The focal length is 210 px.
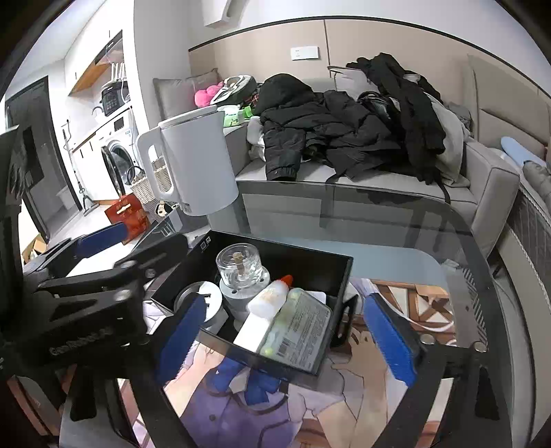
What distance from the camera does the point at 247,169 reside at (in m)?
0.84

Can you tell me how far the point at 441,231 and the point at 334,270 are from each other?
28.2 centimetres

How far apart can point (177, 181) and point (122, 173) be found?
1217 millimetres

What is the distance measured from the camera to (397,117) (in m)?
0.58

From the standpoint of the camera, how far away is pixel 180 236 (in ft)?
0.38

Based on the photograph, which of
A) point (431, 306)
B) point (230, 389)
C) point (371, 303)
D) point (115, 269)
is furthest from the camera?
point (431, 306)

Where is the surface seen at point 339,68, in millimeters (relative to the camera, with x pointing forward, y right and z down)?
(745, 263, -817)

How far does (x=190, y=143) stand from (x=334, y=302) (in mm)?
355

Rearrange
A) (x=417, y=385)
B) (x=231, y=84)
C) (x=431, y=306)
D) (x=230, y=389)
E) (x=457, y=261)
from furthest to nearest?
(x=231, y=84), (x=457, y=261), (x=431, y=306), (x=230, y=389), (x=417, y=385)

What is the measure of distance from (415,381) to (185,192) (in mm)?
448

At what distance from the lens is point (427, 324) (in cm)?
18.8

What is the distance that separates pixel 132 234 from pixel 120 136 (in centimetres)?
69.3

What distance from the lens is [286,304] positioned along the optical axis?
7.17 inches

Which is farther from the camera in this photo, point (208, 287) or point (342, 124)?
point (342, 124)

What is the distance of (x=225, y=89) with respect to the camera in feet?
3.23

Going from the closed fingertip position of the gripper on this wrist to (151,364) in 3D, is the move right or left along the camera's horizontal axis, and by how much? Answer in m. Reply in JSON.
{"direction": "left", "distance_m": 0.048}

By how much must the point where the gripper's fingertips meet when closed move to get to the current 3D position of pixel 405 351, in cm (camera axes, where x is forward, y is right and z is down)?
(-6.5, 4.6, 0.7)

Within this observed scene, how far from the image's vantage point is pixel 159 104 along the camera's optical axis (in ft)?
3.11

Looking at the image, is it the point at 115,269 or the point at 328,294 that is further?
the point at 328,294

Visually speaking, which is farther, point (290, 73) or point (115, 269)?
point (290, 73)

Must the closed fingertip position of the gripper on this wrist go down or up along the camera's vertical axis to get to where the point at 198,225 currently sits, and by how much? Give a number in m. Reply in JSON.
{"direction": "up", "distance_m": 0.063}

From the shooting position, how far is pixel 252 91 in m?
0.98

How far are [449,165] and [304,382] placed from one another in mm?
830

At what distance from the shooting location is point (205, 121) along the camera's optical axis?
0.33 m

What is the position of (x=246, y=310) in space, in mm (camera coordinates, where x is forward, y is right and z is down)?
(198, -37, 70)

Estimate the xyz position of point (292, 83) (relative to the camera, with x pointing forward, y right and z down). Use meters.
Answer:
(0.795, 0.034, -0.728)

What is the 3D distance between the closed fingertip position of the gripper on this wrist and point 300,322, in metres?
0.06
